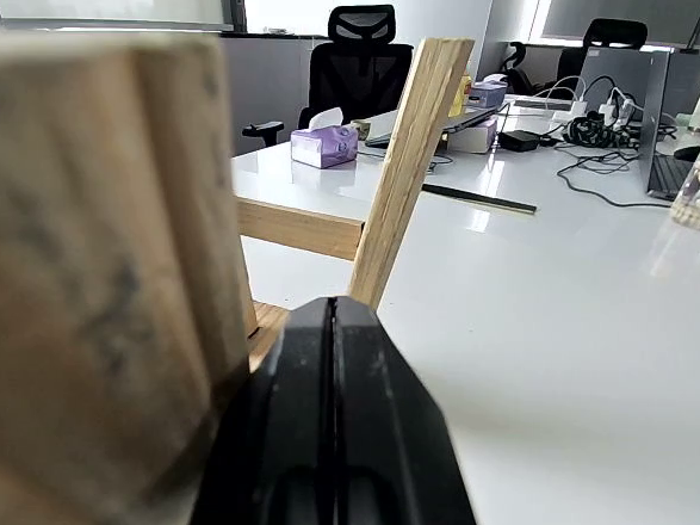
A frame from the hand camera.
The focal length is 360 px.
From where the picture was taken, the point at [691, 258] is about 0.489 m away.
From where the picture was taken, the point at [626, 93] is about 1.140 m away.
From where the picture was taken, the point at [598, 432] is about 0.261 m away.
From where the picture was taken, the point at [472, 394] is about 0.285 m away.
From where the picture was taken, the point at [378, 69] is about 1.691 m away.
From where the picture was taken, the point at [431, 42] is about 0.148 m away.
In this image, the depth of the point at [127, 456] is roughly 0.059 m.
